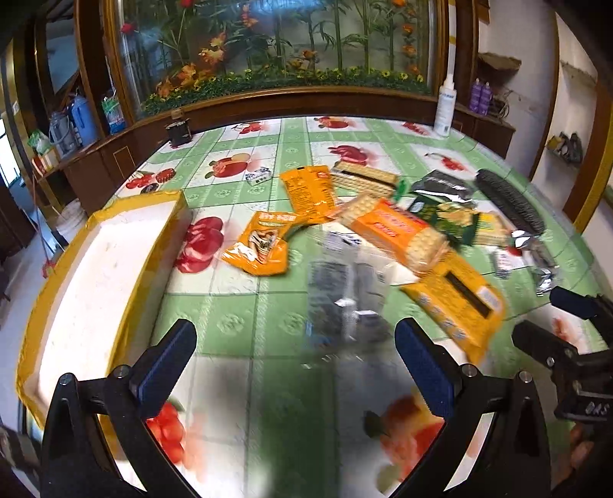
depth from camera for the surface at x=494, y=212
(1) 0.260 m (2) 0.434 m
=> 1
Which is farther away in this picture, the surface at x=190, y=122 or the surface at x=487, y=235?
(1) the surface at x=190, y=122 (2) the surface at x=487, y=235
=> 1
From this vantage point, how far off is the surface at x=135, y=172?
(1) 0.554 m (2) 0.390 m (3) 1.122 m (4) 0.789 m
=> 2
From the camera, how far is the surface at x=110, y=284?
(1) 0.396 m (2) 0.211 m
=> 2
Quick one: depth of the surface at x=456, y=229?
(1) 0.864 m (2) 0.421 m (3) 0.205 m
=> 3
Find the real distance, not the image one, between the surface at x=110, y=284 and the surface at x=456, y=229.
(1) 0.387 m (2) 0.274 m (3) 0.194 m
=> 1
